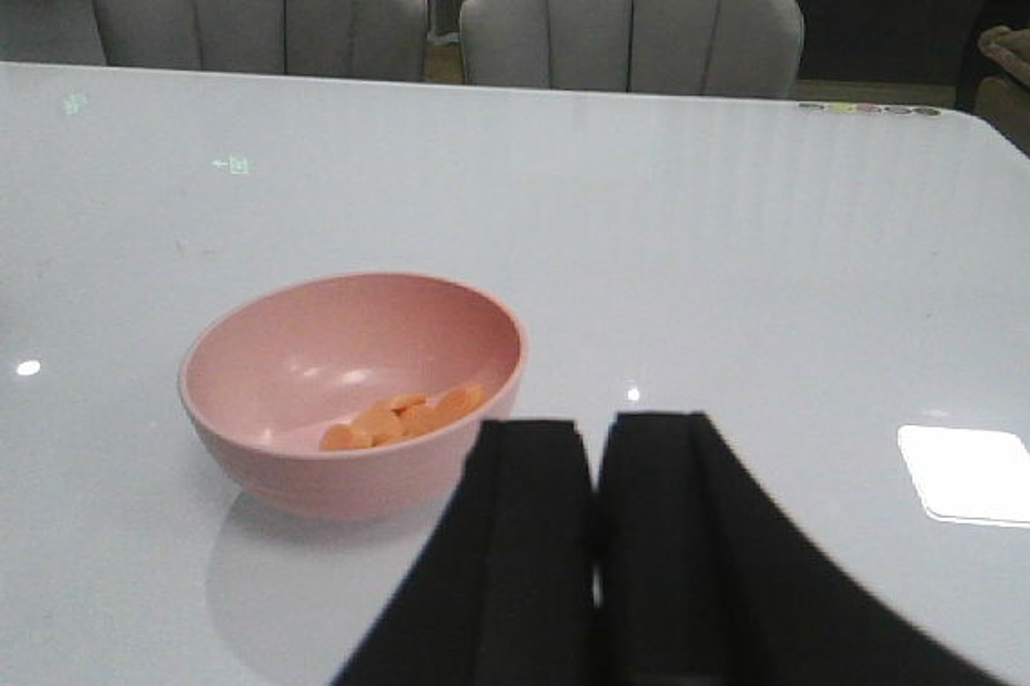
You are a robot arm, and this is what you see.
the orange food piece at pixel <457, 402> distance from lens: 393 millimetres
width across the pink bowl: 122 millimetres
